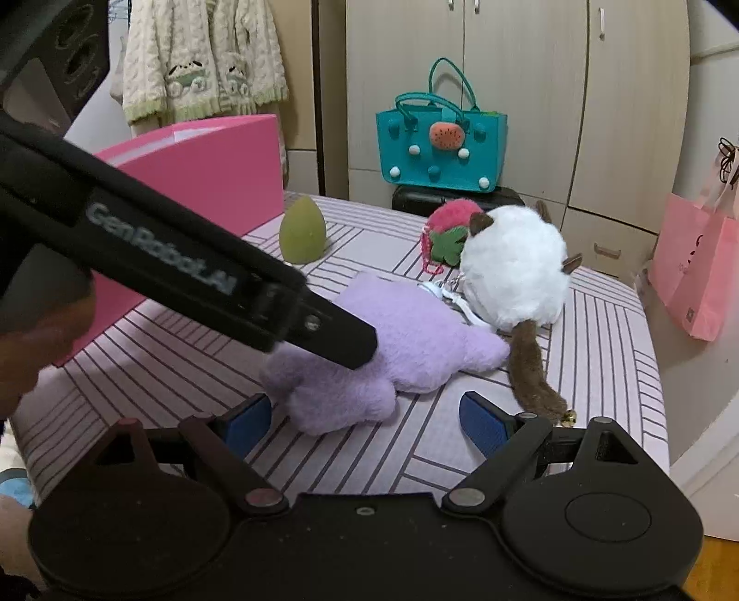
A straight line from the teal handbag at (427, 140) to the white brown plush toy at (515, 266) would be 674 mm long.
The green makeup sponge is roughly 36 mm across.
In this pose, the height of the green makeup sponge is 41 mm.
